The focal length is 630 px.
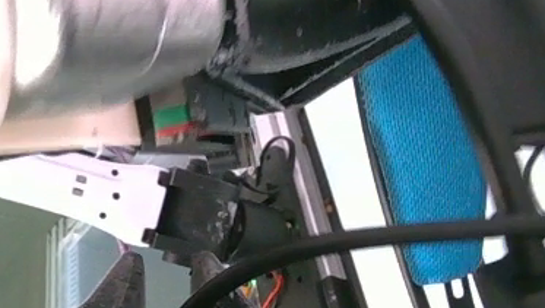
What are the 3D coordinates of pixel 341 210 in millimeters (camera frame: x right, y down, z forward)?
(57, 50, 559)

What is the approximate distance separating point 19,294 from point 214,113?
1.774 m

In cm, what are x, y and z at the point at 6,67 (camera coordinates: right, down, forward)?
(-3.1, -1.0, 7.1)

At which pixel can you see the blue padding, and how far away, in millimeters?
[421, 164], 232 millimeters

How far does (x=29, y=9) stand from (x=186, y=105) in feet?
0.189

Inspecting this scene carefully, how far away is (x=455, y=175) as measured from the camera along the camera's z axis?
0.236 metres

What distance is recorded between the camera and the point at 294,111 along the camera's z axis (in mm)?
652

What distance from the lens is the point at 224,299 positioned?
107mm

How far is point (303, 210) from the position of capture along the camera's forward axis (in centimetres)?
58.1

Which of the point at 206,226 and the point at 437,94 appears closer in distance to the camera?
the point at 437,94

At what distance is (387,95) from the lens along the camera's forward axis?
21.8 centimetres

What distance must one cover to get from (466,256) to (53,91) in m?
0.208

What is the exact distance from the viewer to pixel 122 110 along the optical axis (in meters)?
0.122

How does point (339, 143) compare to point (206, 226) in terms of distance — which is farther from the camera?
point (339, 143)

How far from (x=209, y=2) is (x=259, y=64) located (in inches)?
2.15

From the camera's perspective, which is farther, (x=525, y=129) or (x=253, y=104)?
(x=253, y=104)

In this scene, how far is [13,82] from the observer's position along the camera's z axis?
7.0 centimetres

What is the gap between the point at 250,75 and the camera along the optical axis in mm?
139
